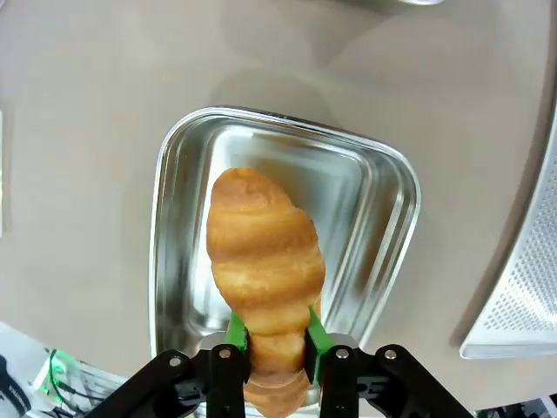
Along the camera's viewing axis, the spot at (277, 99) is 7.0 in out.
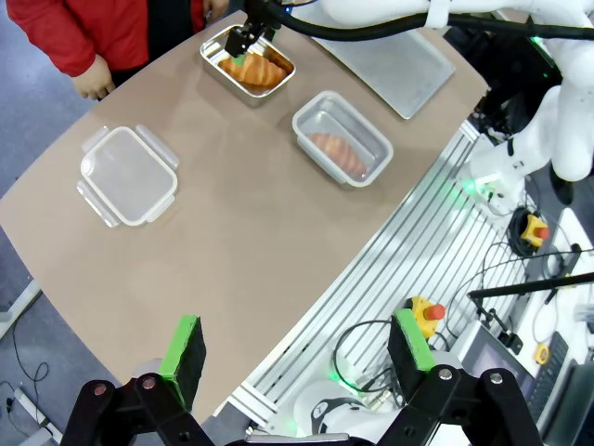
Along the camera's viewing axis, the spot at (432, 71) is 31.6 in out.
